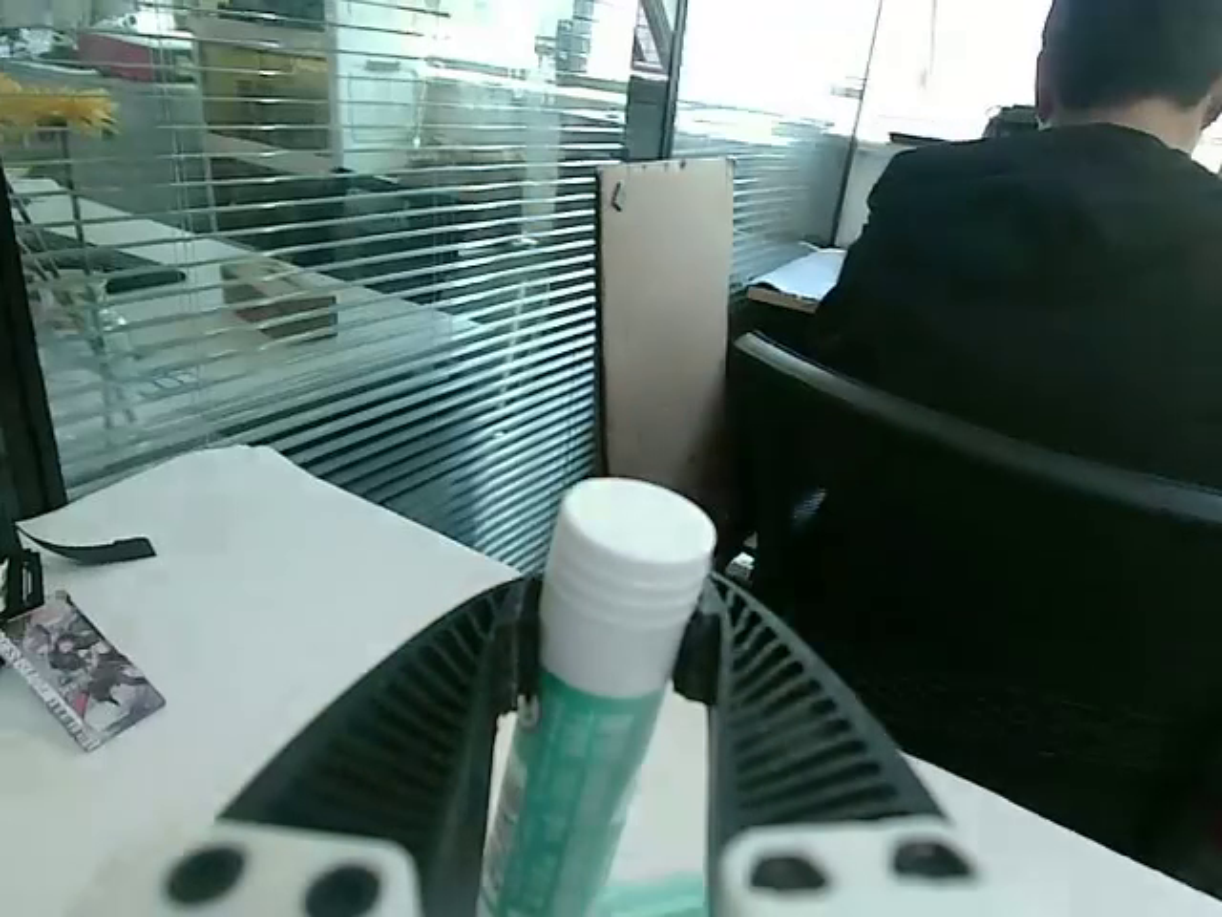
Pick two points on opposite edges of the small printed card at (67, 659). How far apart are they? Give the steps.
Physical span ≈ 9.7 cm
Edges: (26, 613), (127, 728)
Apparent span = √((127 − 26)² + (728 − 613)²) = 153 px
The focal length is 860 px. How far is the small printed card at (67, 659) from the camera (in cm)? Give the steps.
Depth = focal length × physical span ÷ apparent span = 860 × 9.7 ÷ 153 = 54.5 cm
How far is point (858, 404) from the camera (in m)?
0.626
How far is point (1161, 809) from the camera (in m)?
0.744
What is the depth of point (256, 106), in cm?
84.2
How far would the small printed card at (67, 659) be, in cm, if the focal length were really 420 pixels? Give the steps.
Depth = focal length × physical span ÷ apparent span = 420 × 9.7 ÷ 153 = 26.6 cm
